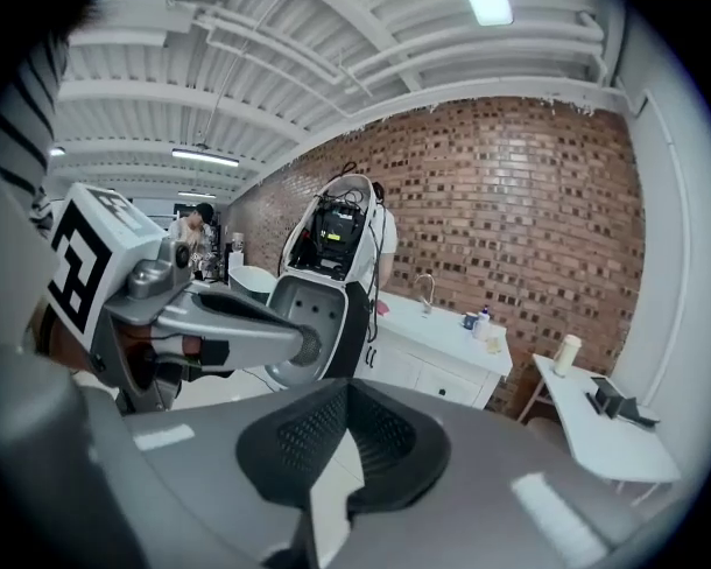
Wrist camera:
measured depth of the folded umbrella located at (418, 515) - no folded umbrella in this image
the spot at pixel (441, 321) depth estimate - 103.5 centimeters
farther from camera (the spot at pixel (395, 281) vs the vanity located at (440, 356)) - the spot at pixel (395, 281)
